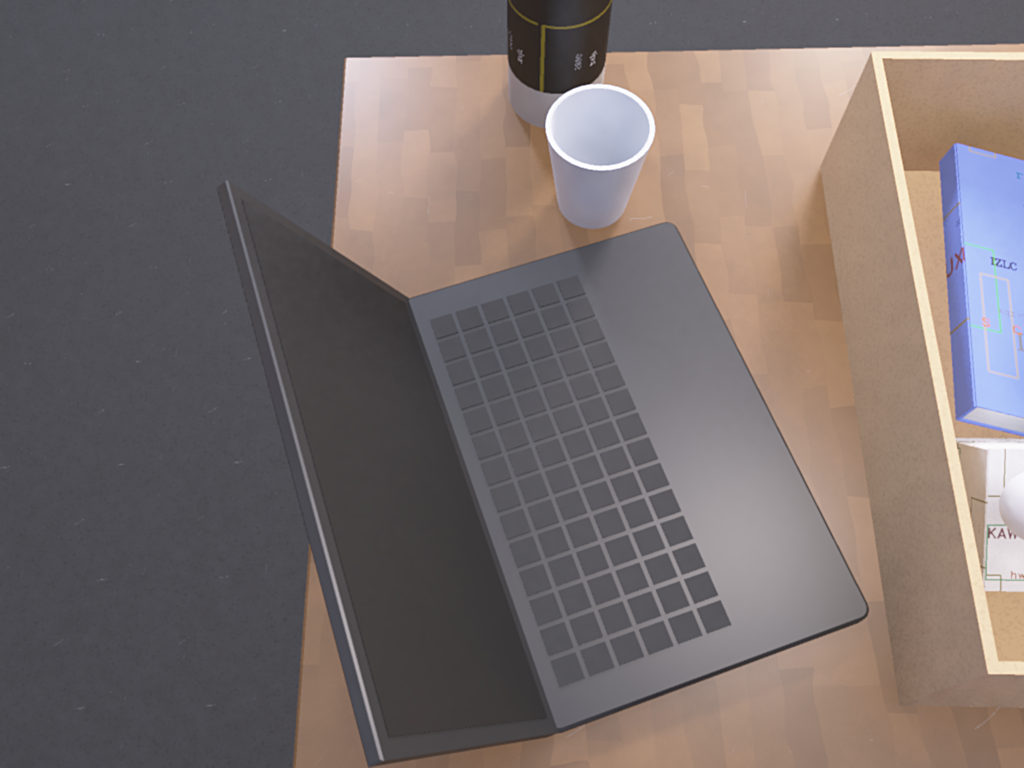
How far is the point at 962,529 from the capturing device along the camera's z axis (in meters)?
0.494

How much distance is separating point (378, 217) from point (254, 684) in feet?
2.421

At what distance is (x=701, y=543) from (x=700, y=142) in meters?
0.329

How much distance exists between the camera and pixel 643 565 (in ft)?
1.958

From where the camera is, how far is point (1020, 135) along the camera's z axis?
698mm

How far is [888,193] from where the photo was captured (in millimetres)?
601

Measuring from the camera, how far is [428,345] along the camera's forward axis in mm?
665

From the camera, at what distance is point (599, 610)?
1.916 ft

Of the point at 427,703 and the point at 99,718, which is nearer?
the point at 427,703

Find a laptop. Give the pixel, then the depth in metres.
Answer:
[531,485], 0.619 metres

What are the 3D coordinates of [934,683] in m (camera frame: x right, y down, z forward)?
(0.231, 0.164, 0.523)

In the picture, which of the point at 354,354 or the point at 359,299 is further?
the point at 359,299

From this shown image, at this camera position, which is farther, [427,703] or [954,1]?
[954,1]

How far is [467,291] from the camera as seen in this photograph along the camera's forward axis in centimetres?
68.3

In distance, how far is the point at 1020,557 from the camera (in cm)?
54.0

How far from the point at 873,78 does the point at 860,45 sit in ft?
3.830

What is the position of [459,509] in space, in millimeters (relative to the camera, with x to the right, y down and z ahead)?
(-32, 76, 581)

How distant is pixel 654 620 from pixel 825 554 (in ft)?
0.383
